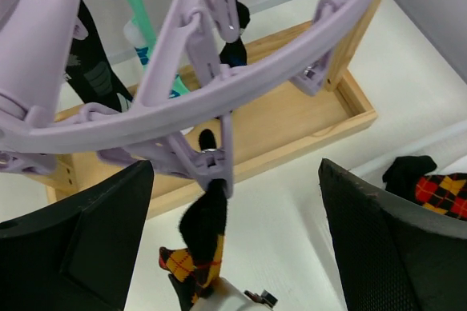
Q1. Measure how far the teal-white sock located at (142, 31) is from the gripper's fingertips. Tell me briefly.
A1. 38.9 cm, roughly.

